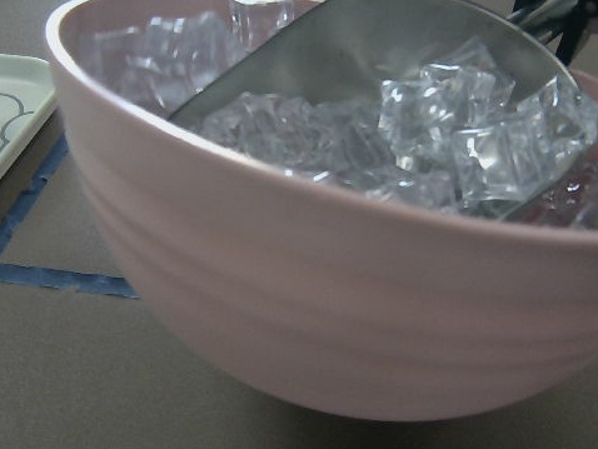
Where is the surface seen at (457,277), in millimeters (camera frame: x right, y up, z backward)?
(29, -10, -104)

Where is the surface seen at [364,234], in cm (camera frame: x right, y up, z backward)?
(1.1, -0.2, -10.0)

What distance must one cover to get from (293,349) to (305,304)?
15 mm

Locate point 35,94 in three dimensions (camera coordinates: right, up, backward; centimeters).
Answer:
(-15.4, 7.6, -34.7)

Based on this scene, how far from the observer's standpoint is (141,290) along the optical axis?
145mm

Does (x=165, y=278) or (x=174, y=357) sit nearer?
(x=165, y=278)

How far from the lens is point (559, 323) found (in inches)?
4.56

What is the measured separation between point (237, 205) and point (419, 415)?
2.68 inches

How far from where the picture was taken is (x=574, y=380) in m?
0.220

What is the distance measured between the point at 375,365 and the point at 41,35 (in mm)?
368

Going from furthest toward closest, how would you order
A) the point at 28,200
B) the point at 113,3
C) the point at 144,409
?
the point at 28,200, the point at 144,409, the point at 113,3

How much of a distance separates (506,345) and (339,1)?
0.152 metres

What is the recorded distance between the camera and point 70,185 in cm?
29.6

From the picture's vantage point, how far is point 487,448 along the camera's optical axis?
203 mm

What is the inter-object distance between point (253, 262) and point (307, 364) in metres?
0.029

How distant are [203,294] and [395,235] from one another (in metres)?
0.047

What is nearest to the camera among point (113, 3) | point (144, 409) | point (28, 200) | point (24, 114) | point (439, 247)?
point (439, 247)

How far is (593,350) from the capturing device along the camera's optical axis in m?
0.133

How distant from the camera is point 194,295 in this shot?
12.8 cm

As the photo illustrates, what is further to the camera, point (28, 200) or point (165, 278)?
point (28, 200)

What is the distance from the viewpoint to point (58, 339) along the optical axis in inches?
9.27

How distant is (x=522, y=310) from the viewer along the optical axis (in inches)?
4.34

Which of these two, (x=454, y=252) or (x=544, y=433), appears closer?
(x=454, y=252)
